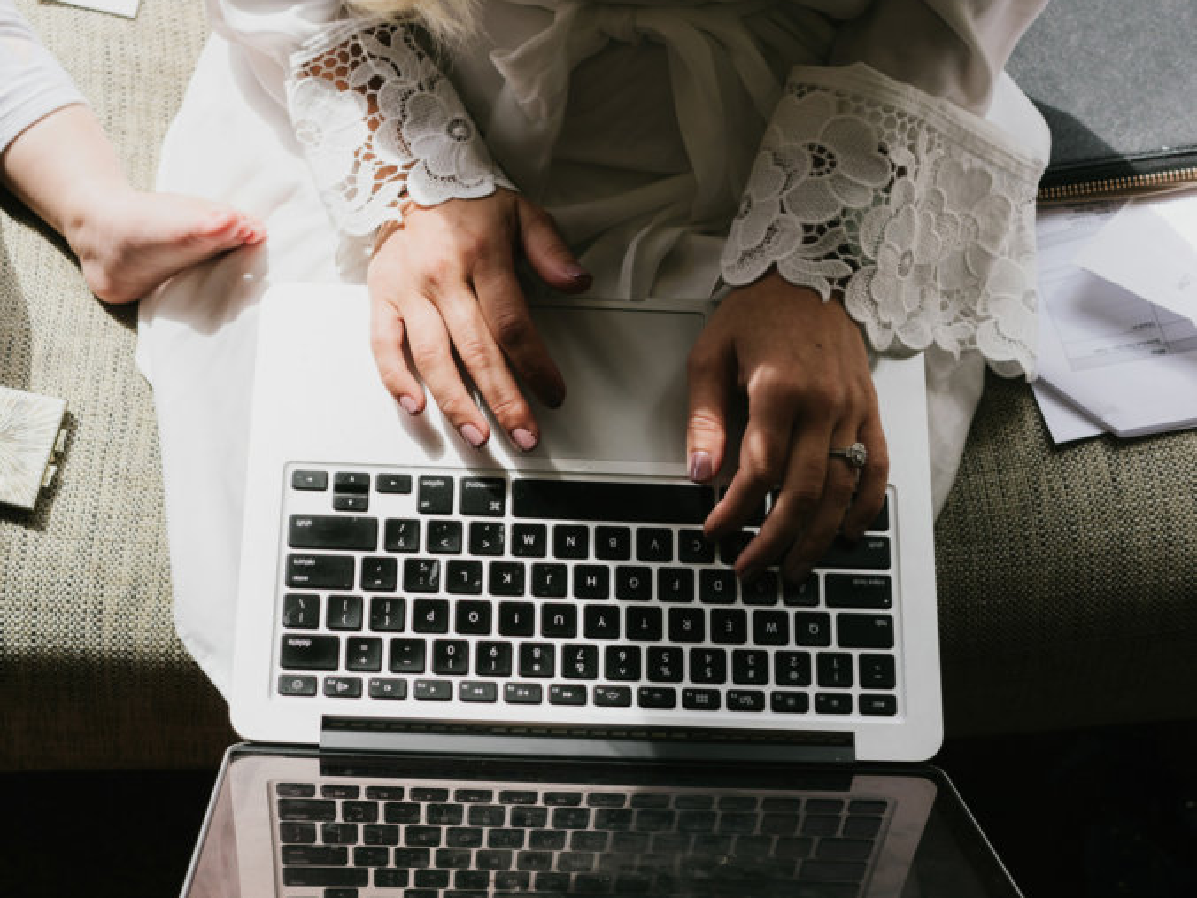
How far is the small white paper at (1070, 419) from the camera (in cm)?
102.8
